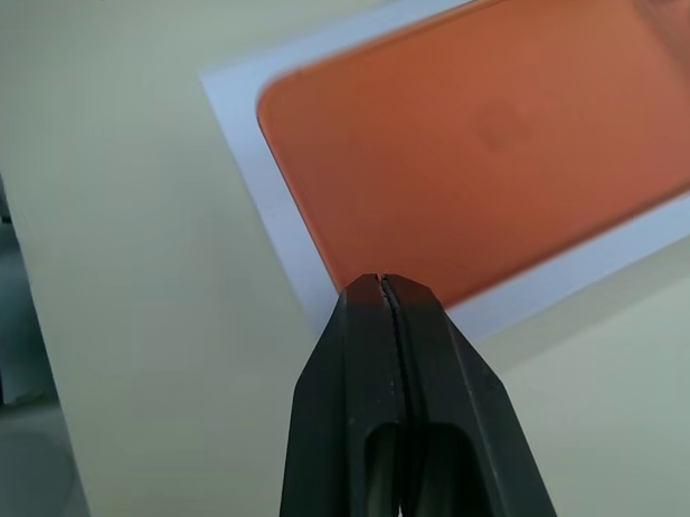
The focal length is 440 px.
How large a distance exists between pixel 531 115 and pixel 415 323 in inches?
3.15

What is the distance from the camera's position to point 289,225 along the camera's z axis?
0.369 ft

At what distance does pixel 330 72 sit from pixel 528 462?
0.107 m

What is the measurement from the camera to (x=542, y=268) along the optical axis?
0.109m

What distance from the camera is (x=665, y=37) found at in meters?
0.139

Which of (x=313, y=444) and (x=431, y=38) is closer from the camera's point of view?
(x=313, y=444)

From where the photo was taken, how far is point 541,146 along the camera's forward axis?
117 millimetres

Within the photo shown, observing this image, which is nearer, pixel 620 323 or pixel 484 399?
pixel 484 399

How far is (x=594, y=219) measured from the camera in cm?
11.7

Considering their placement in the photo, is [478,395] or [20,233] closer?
[478,395]

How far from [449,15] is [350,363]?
11.9 centimetres

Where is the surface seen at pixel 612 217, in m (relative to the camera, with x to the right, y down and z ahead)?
(0.072, -0.011, 0.119)

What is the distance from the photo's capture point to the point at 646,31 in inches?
5.47

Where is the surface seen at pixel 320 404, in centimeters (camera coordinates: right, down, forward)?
(-0.3, 2.1, 6.2)

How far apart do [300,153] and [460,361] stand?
0.070m

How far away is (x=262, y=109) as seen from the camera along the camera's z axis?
0.120 meters

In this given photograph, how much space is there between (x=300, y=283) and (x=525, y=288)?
56 mm

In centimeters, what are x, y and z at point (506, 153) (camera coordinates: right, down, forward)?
(4.2, -2.8, 11.6)

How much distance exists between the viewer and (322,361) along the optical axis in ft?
0.226

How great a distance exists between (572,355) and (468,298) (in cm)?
4.5

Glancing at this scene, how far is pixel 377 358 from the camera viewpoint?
6.5 centimetres
